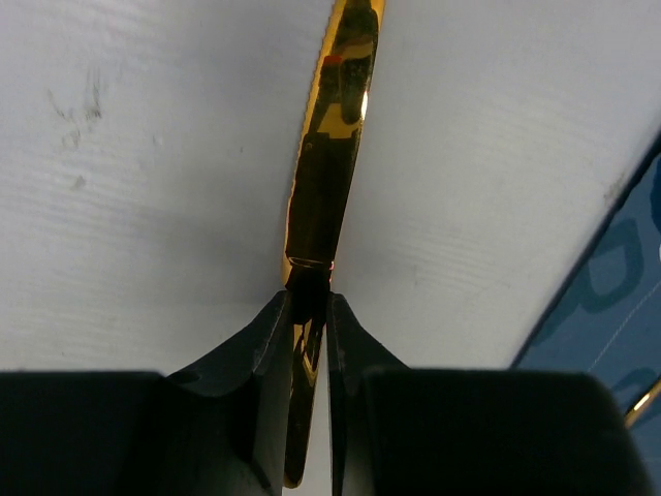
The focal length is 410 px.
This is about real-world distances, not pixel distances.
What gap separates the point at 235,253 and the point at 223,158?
3.3cm

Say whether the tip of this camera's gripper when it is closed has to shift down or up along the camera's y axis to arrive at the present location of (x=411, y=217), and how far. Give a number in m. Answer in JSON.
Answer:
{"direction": "up", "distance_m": 0.030}

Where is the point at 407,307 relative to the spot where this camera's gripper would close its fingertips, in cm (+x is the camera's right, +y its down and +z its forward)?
(3.9, 0.5, 1.7)

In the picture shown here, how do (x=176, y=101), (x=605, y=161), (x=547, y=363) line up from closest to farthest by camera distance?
(x=176, y=101) → (x=605, y=161) → (x=547, y=363)

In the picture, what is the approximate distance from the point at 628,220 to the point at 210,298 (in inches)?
6.74

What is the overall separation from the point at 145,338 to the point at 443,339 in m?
0.123

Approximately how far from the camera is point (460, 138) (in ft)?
0.450

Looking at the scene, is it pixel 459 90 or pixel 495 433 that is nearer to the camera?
pixel 495 433

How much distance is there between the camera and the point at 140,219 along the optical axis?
127 millimetres

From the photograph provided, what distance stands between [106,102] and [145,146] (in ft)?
0.048

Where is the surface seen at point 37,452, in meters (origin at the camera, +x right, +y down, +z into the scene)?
(-0.022, 0.015, 0.030)

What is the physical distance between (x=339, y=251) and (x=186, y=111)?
6.8 cm

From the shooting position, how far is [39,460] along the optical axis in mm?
30

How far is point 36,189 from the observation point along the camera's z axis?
0.117m

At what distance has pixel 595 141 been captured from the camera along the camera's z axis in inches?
5.85

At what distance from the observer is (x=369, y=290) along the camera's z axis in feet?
0.518

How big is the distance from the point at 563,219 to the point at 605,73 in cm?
5.4

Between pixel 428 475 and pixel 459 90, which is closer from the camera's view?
pixel 428 475

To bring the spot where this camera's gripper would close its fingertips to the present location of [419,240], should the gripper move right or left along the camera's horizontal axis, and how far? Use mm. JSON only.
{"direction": "right", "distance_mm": 41}

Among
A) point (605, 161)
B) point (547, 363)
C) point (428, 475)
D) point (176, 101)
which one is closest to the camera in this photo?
point (428, 475)

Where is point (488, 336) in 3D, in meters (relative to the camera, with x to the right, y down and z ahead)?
(0.074, 0.037, 0.183)

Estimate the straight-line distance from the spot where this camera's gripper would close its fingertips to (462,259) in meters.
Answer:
0.062

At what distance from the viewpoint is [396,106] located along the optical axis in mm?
128

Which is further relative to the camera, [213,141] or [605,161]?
[605,161]

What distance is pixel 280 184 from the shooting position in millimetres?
131

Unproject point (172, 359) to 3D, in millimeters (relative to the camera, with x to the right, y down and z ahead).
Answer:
(-59, 40, 154)

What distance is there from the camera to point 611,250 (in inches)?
6.72
